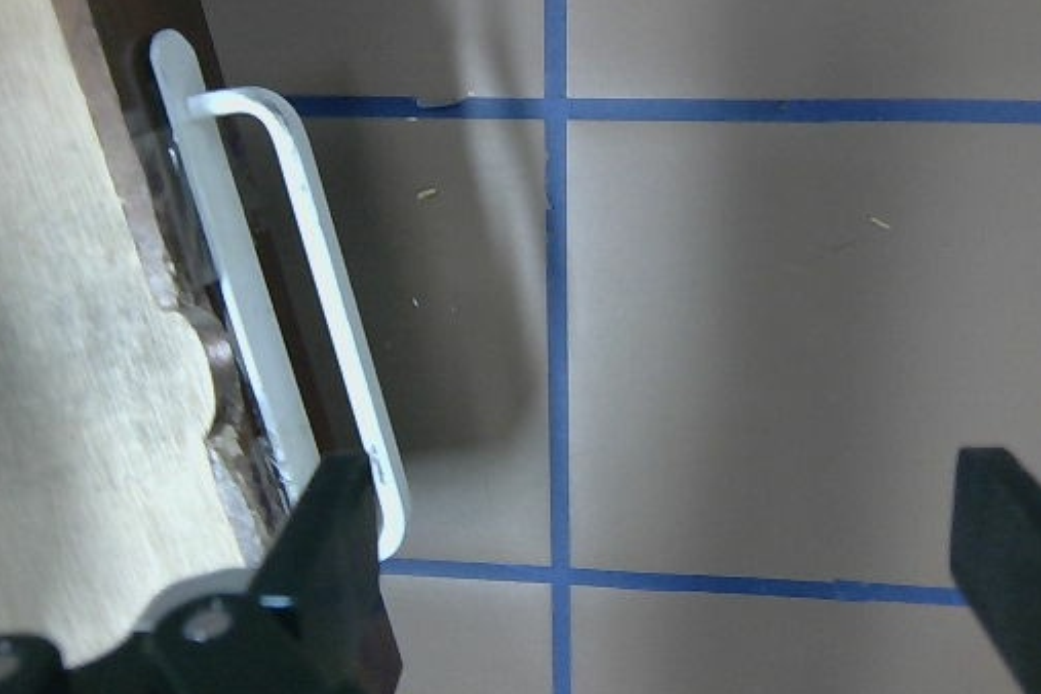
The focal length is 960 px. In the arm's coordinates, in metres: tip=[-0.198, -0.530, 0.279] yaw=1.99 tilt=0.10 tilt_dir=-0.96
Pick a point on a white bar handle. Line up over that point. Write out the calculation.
White bar handle: at (173, 56)
Where the gripper would land: (694, 186)
Gap right in the picture ~ -0.153 m
Gap up in the picture ~ 0.064 m
Picture right, in the arm's axes = (cos(yaw), sin(yaw)) = (cos(1.99), sin(1.99)) = (-0.407, 0.913)
Picture up, in the arm's axes = (-sin(yaw), cos(yaw)) = (-0.913, -0.407)
Move = gap right * picture right + gap up * picture up = -0.153 * (-0.407, 0.913) + 0.064 * (-0.913, -0.407) = (0.004, -0.166) m
New position = tip + move = (-0.198, -0.530) + (0.004, -0.166) = (-0.194, -0.696) m
Distance to move = sqrt(0.004**2 + (-0.166)**2) = 0.166 m
Lined up before moving (within 0.02 m)? 0.166 >= 0.02, so no
